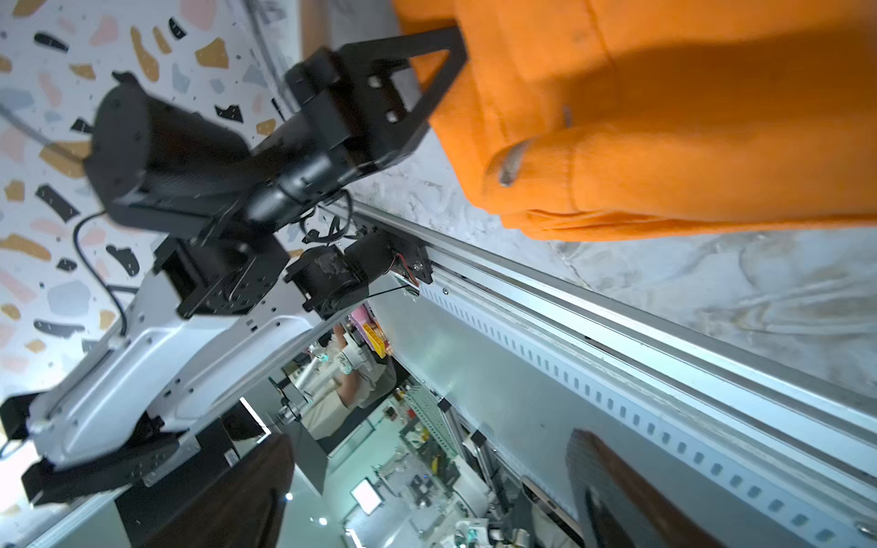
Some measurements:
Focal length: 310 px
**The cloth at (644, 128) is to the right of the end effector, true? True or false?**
True.

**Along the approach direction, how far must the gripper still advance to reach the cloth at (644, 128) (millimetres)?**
54

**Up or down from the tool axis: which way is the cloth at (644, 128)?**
up

